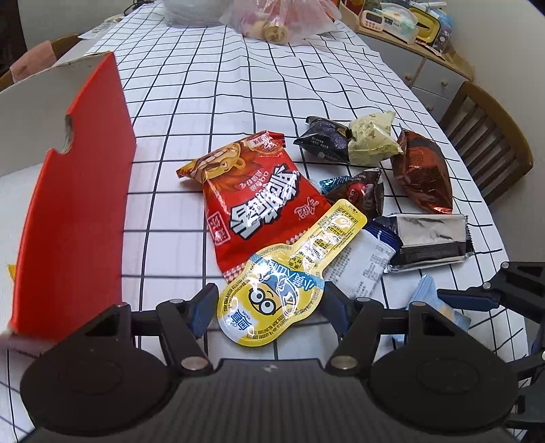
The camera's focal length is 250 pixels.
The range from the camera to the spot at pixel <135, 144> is 22.4 centimeters.
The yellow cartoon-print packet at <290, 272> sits 15.3 centimeters from the camera.
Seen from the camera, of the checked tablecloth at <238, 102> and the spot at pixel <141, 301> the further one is the checked tablecloth at <238, 102>.
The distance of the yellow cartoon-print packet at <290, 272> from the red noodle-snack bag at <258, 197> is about 6.2 centimeters.
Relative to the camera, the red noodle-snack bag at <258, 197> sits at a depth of 18.5 centimeters.
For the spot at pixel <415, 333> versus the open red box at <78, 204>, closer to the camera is the spot at pixel <415, 333>.
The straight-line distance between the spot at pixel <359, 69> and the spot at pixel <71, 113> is 48.4 centimeters.
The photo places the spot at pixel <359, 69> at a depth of 40.6 centimeters.
